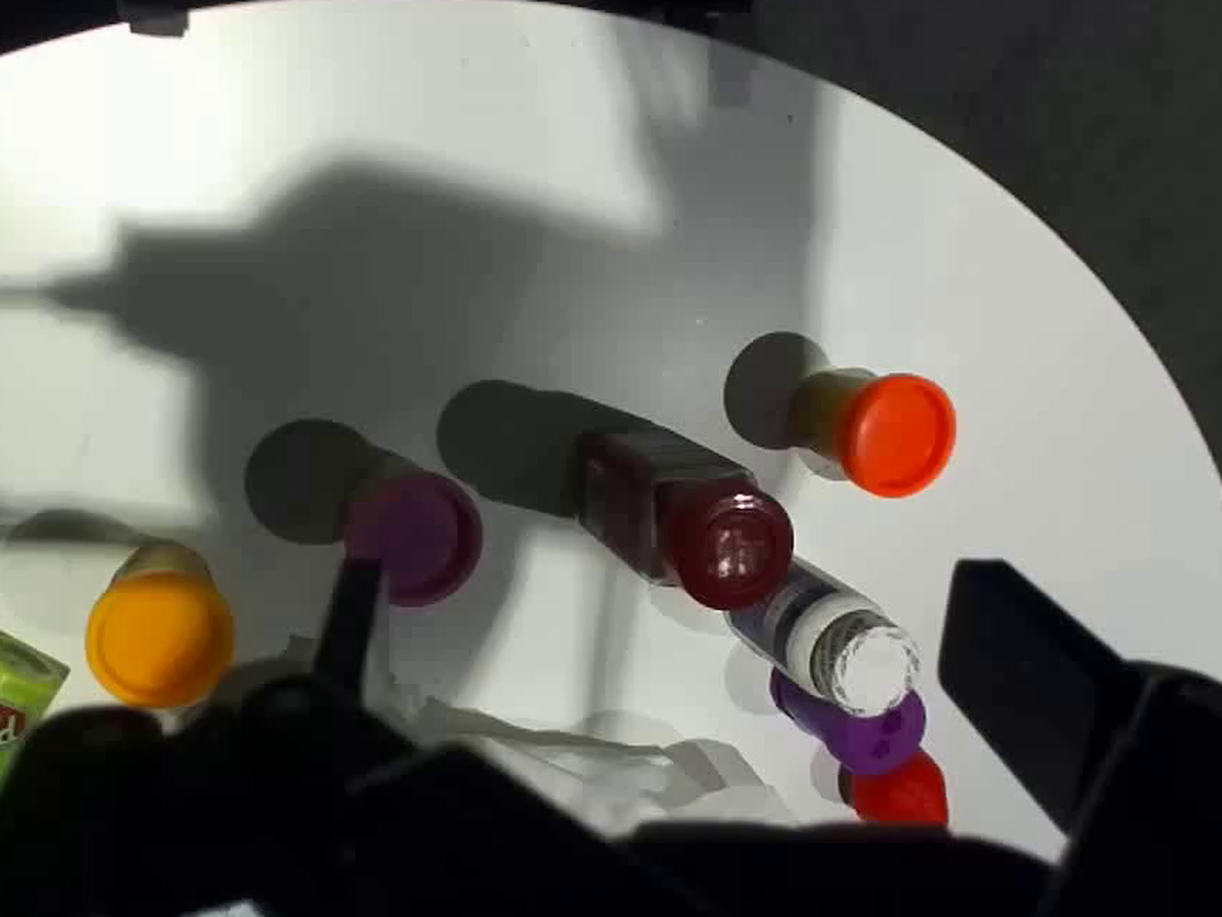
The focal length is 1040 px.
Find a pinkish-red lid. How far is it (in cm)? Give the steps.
Location: (415, 521)
Endpoints: (374, 483), (461, 585)
Span in the image = sqrt((461 - 374)**2 + (585 - 483)**2) = 134 px
Real span ~ 4.9 cm
Depth = focal length * real span / span in the image = 1040 * 4.9 / 134 = 38.0 cm
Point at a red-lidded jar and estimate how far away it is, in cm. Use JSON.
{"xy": [679, 513], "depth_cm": 36.0}
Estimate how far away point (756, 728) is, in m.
0.50
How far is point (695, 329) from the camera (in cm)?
44.5
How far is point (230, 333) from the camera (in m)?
0.40
